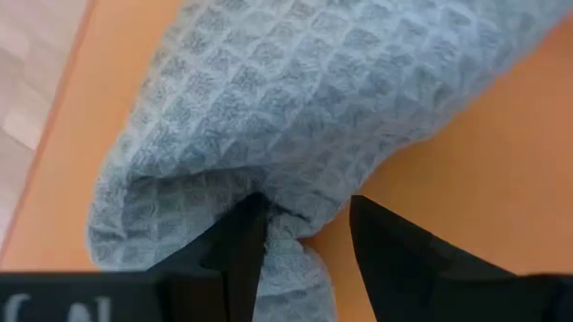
<question>For the log: distance between the point located at [472, 170] and the grey towel located at [292, 104]? Roughly is fine.</question>
<answer>Approx. 8 centimeters.</answer>
<question>Tell me the distance from the camera to the grey towel located at [292, 104]. Roughly is fine.</question>
<answer>Approx. 7 centimeters.</answer>
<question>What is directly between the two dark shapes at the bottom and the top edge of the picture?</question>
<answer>A light grey-blue waffle-textured cloth</answer>
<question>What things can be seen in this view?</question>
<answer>A cloth, an orange surface, black gripper fingers, and a pale area at the left edge</answer>
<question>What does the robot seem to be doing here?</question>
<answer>It seems to be grasping or handling a piece of cloth on a flat surface.</answer>
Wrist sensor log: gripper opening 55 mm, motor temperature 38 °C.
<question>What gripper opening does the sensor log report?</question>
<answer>55 mm</answer>
